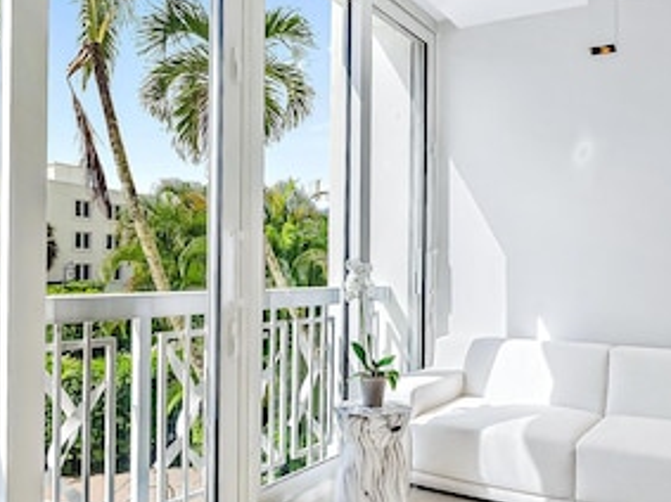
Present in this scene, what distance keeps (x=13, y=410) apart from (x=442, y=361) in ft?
8.54

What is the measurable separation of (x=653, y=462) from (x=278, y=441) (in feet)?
5.77

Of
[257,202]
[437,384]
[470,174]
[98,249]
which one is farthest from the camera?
[470,174]

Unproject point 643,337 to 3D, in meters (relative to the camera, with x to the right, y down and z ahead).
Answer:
(1.73, 0.49, 3.73)

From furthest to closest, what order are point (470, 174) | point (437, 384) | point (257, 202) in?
1. point (470, 174)
2. point (437, 384)
3. point (257, 202)

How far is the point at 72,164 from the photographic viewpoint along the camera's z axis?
7.92 feet

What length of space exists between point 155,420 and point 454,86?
112 inches

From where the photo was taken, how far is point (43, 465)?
7.20 ft

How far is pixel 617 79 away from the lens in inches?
153

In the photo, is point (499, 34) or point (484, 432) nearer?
point (484, 432)

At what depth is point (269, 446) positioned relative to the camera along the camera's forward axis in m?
3.35

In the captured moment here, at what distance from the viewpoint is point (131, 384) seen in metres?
2.70

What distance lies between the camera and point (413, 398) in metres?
3.55

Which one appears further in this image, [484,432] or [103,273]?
[484,432]

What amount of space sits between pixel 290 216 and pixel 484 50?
1.80m

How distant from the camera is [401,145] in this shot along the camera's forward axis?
14.3ft

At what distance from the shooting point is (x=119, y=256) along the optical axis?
8.57 ft

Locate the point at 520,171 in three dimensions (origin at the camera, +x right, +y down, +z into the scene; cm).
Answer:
(114, -48, 418)

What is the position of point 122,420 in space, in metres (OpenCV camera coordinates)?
(-0.82, 0.66, 2.70)

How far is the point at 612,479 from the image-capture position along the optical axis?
2.86 meters

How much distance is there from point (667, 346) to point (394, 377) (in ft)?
5.15

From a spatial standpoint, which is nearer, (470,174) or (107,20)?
(107,20)

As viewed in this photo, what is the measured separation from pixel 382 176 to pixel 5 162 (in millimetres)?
2518
